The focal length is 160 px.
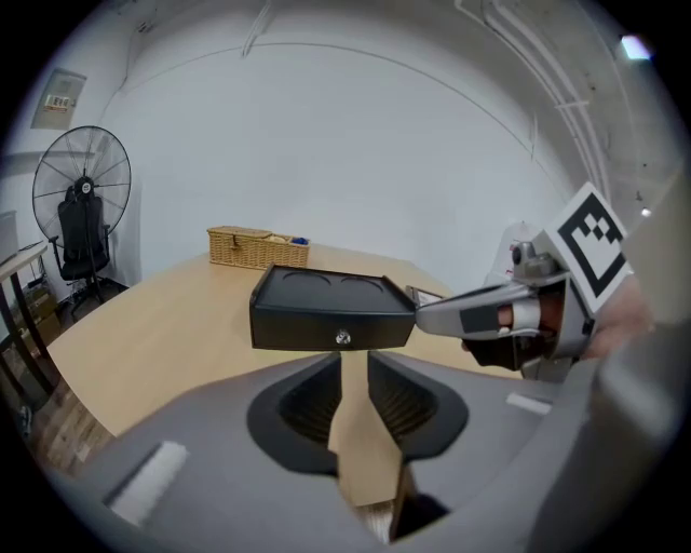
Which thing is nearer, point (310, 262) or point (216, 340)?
point (216, 340)

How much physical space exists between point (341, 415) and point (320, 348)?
0.314ft

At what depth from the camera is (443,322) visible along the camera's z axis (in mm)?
130

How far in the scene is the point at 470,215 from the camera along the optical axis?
1.001m

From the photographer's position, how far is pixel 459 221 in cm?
100.9

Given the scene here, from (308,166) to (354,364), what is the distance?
0.953 metres

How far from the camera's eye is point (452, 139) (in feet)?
2.604

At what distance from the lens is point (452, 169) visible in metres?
0.869

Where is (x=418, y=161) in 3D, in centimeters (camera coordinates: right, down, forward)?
(43.1, -70.3, 83.6)

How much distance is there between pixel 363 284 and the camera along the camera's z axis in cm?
31.1

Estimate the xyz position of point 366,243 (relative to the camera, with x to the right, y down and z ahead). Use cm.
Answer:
(11.2, -19.6, 98.2)

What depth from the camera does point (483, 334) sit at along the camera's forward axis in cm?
10.1

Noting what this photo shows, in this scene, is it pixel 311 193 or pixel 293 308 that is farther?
pixel 311 193

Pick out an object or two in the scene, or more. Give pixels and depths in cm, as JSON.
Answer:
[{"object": "small metal knob", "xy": [342, 338], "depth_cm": 21.0}]

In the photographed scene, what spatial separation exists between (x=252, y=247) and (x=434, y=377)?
0.484m

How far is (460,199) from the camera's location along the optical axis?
3.116 ft

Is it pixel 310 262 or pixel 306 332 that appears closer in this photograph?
pixel 306 332

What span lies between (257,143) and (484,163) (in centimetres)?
155.4
